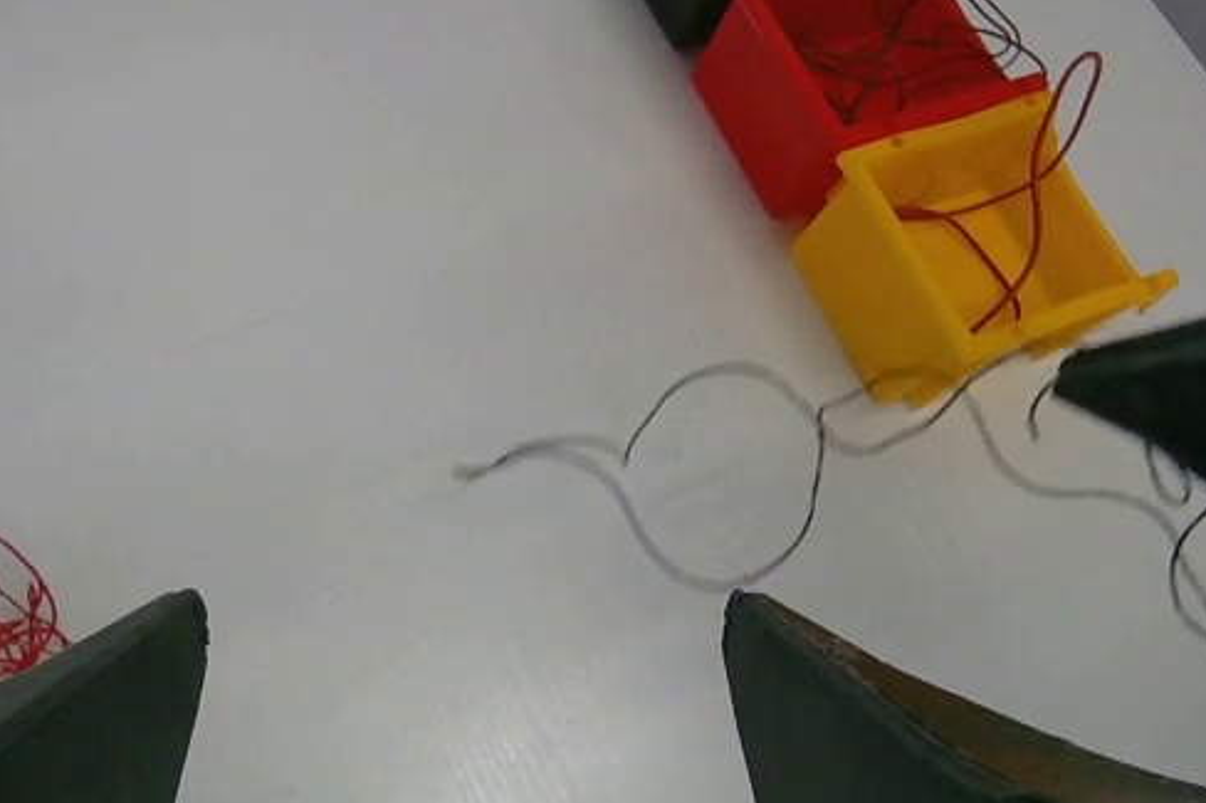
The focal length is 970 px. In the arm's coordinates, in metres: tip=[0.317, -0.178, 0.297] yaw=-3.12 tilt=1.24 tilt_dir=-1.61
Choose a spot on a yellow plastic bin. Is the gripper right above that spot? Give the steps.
Yellow plastic bin: at (903, 290)
Going straight down, the gripper lands at: (364, 766)
Error right in the image ≈ 0.245 m
Error up in the image ≈ 0.216 m
Image right, in the arm's axes = (cos(yaw), sin(yaw)) = (cos(-3.12), sin(-3.12)) = (-1.000, -0.022)
Image up, in the arm's axes = (-sin(yaw), cos(yaw)) = (0.022, -1.000)
Move = error right × image right + error up × image up = 0.245 × (-1.000, -0.022) + 0.216 × (0.022, -1.000) = (-0.240, -0.221) m
Target = tip + move = (0.317, -0.178) + (-0.240, -0.221) = (0.077, -0.399) m
Length of the move = √((-0.240)² + (-0.221)²) = 0.326 m
Lined up (within 0.02 m)? 0.326 ≥ 0.02, so no
